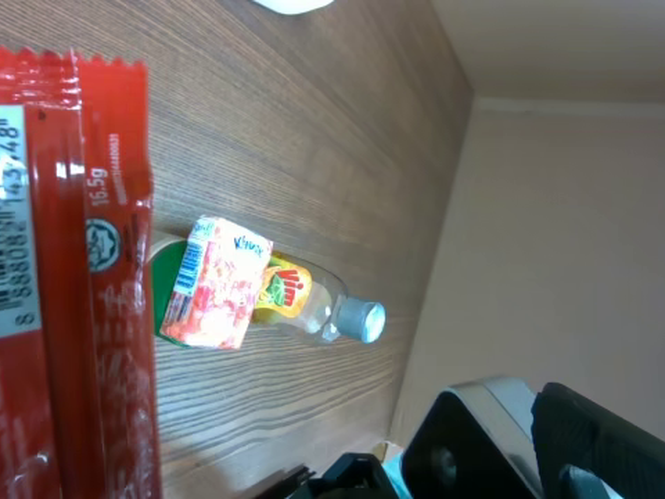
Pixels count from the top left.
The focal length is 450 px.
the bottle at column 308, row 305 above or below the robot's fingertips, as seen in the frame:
above
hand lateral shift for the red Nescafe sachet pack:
left by 1.6 inches
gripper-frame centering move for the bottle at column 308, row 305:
right by 0.1 inches / down by 4.7 inches
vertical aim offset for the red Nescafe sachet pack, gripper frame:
up by 2.3 inches
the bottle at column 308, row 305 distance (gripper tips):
9.9 inches
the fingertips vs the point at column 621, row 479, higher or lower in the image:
higher
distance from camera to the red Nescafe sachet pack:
2.6 inches
